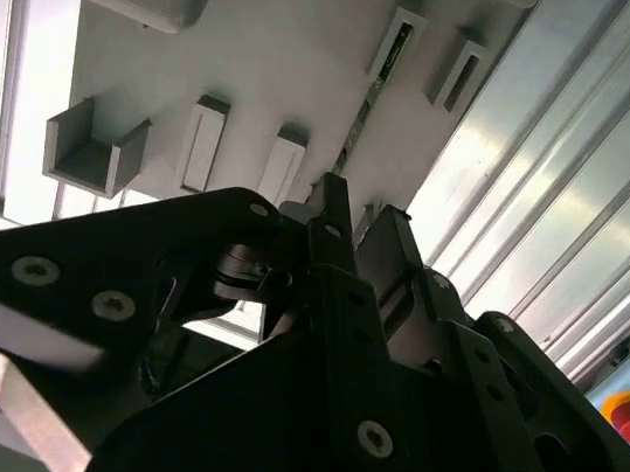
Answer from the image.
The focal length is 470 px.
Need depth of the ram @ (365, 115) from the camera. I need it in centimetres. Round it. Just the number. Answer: 26
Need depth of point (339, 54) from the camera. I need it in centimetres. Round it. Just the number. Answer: 24
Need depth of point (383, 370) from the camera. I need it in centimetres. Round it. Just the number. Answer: 8
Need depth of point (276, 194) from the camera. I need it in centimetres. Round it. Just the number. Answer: 28
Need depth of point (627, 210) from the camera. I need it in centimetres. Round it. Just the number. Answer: 28
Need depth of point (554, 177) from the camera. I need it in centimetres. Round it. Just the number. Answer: 28
